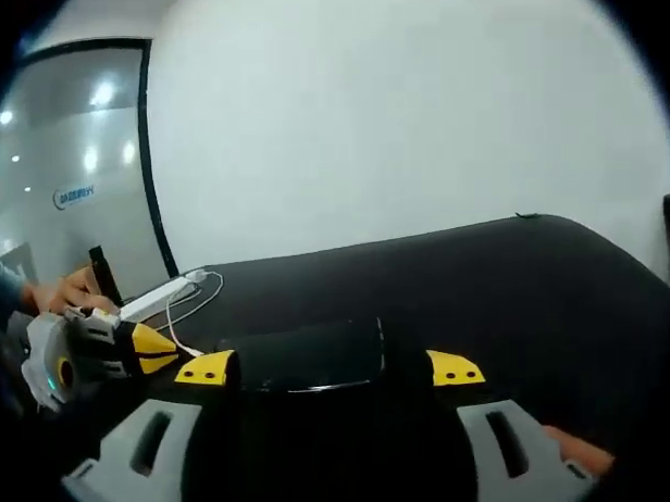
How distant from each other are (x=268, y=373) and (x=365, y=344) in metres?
0.057

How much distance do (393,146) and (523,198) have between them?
0.273m

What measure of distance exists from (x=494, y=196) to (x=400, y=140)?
205 millimetres

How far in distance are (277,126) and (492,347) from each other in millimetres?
570

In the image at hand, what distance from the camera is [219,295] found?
0.375m

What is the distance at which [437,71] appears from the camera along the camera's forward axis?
0.297 m

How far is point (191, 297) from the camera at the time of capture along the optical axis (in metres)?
0.417

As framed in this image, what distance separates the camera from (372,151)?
1.370 feet

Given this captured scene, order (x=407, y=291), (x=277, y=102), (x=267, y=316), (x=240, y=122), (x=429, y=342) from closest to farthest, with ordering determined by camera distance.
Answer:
(x=429, y=342) → (x=407, y=291) → (x=267, y=316) → (x=277, y=102) → (x=240, y=122)

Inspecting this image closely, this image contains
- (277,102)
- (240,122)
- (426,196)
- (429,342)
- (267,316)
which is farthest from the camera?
(240,122)

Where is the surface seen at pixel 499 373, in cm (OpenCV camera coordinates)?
(8.8, 6.6, 8.7)

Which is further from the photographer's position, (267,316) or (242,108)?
(242,108)

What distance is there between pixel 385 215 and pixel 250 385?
0.406 m

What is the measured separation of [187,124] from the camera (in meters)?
0.620

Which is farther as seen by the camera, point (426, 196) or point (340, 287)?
point (426, 196)

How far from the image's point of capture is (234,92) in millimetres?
498

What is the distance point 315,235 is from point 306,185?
12.0 cm

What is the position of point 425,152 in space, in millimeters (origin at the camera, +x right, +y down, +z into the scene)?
(168, -181, 374)

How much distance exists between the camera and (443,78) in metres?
0.300

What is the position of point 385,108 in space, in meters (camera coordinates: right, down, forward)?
(0.097, -0.274, 0.373)

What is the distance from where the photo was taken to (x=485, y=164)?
328 mm

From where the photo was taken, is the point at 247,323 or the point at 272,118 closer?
the point at 247,323

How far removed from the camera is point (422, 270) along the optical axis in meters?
0.258
